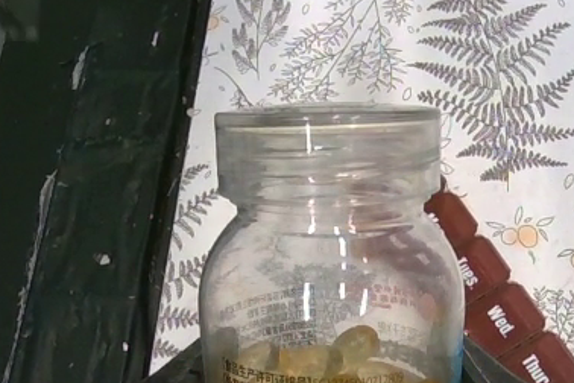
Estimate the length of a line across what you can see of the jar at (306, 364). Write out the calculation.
Actual size ≈ 4.7 cm
Endpoints: (205, 364), (459, 364)
Apparent size = 459 - 205 = 254 px
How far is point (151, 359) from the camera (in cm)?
31.5
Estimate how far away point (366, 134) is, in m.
0.091
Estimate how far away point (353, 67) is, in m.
0.361
